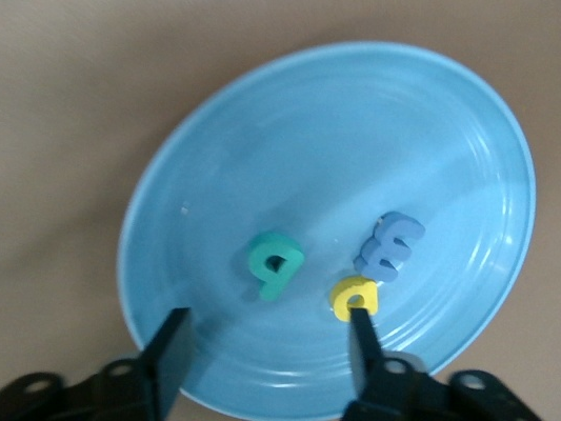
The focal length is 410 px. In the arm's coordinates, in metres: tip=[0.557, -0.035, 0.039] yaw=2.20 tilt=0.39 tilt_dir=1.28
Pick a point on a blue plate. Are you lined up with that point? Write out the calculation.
Blue plate: pixel (336, 136)
Where the gripper would land: (256, 274)
Error right in the picture ~ 0.041 m
Error up in the picture ~ 0.064 m
Picture right, in the arm's axes = (cos(yaw), sin(yaw)) = (cos(2.20), sin(2.20)) = (-0.589, 0.808)
Picture up, in the arm's axes = (-sin(yaw), cos(yaw)) = (-0.808, -0.589)
Move = error right * picture right + error up * picture up = 0.041 * (-0.589, 0.808) + 0.064 * (-0.808, -0.589) = (-0.076, -0.005) m
Goal = tip + move = (0.557, -0.035) + (-0.076, -0.005) = (0.481, -0.040) m
Length of the move = sqrt((-0.076)**2 + (-0.005)**2) = 0.076 m
Lined up (within 0.02 m)? 0.076 >= 0.02, so no
